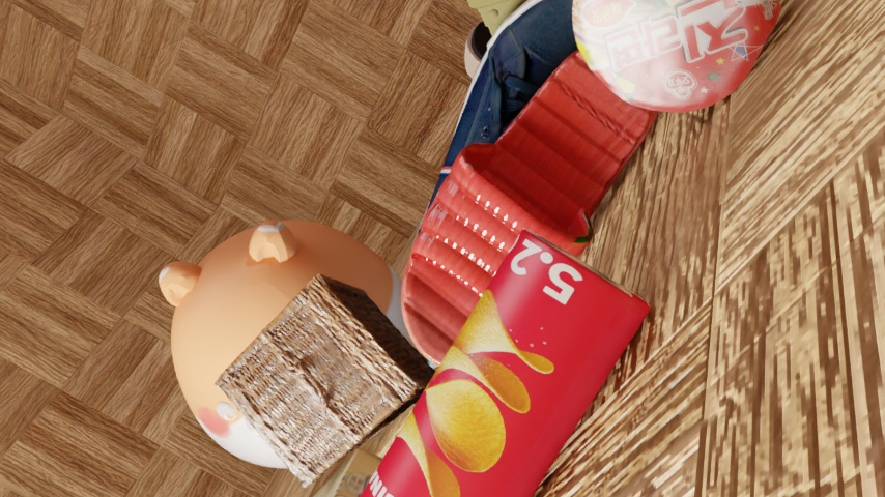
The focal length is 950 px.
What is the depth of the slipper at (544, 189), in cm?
62.8
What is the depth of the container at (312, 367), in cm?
77.6
